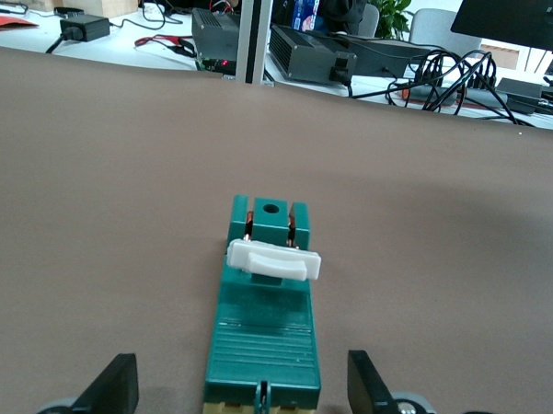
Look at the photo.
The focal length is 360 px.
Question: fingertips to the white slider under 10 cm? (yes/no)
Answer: Yes.

